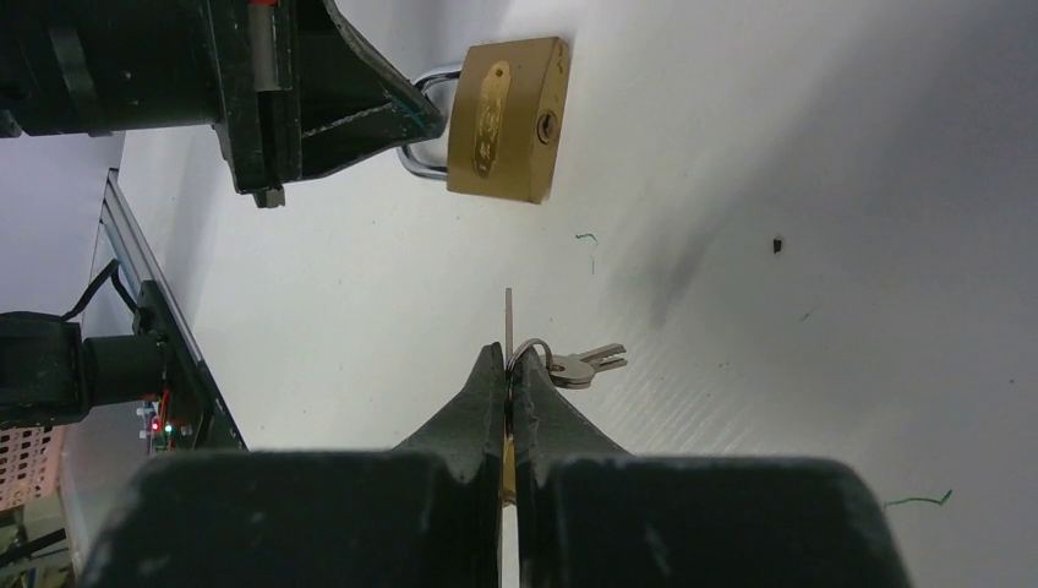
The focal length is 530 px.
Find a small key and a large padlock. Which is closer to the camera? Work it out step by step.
Small key: pixel (578, 376), depth: about 14.8 cm
Large padlock: pixel (513, 74), depth: about 21.9 cm
Depths: 14.8 < 21.9
Closer to the camera: small key
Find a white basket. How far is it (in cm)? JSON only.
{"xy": [31, 446], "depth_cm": 77.4}
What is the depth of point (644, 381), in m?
0.200
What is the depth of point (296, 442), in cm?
36.8
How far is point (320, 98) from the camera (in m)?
0.211
